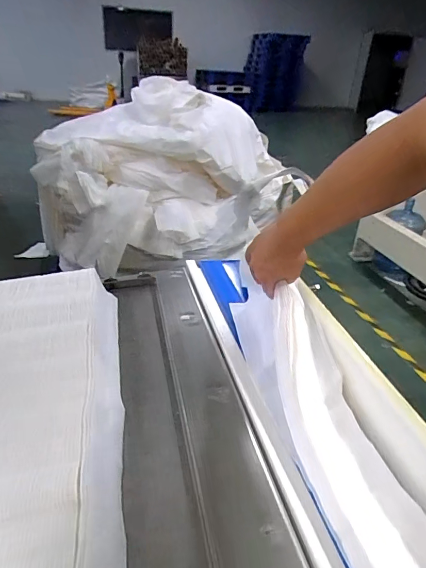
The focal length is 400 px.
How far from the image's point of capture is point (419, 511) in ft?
1.397

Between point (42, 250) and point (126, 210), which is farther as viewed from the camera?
point (42, 250)

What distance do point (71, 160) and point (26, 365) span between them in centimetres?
113.1

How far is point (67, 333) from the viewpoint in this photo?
58.0cm

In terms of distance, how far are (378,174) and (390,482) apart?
34.7 cm

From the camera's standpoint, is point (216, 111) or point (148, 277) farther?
point (216, 111)

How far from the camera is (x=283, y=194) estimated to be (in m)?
1.723

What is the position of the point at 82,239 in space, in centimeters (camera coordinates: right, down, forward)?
(-47.6, -16.3, 145.6)

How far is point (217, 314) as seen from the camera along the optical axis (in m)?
0.769

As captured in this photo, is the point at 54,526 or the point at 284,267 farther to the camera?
the point at 284,267

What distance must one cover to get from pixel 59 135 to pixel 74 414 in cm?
150.3

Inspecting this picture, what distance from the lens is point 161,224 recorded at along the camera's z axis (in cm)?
142.1

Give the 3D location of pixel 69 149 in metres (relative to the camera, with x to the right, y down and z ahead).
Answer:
(-0.543, -0.512, 1.516)

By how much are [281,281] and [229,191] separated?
0.972m

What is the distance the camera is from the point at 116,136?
1507 millimetres

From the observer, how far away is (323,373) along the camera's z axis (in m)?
0.575

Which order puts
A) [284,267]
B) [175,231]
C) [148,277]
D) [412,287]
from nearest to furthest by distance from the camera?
[284,267] < [148,277] < [175,231] < [412,287]

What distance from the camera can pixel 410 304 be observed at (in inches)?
88.42

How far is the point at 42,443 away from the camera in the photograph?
417mm

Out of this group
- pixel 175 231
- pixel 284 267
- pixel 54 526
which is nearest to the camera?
pixel 54 526

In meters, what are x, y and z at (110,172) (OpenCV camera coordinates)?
(-0.385, -0.416, 1.495)

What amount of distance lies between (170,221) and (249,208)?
1.161 feet

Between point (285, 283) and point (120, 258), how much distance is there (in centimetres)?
102.2
